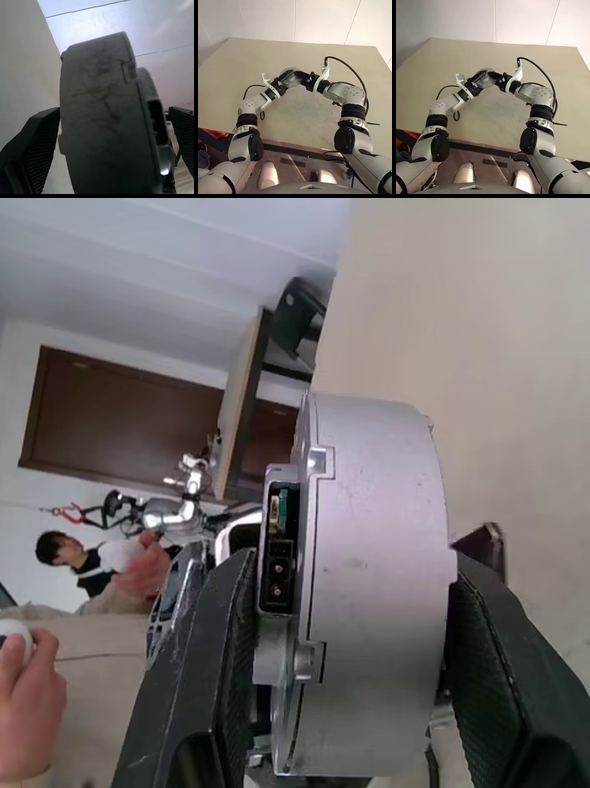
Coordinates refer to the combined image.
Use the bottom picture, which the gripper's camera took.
Please tell me the depth of the surface at <212, 715> as seen from the camera.
[1] 62 mm [2] 97 mm
=> [1]
How far is the surface at <474, 597> from the surface at <440, 511>?
=> 16 mm
How far away does the surface at <185, 623> sit from the point where this was shot?
[1] 30 mm [2] 48 mm [3] 77 mm [4] 19 mm
=> [3]
What is the Euclidean distance between the surface at <474, 580> and the surface at <370, 725>?
[1] 16 mm [2] 31 mm
=> [2]
40 mm — is the surface at <201, 662> closer than that to the camera?
[1] No [2] Yes
=> [1]
What's the z-distance of the surface at <440, 511> from the camera?
[1] 161 mm [2] 87 mm
=> [2]
Where along the depth axis is the surface at <474, 580>, counting from the camera?
[1] 144 mm [2] 28 mm [3] 48 mm [4] 84 mm
=> [4]
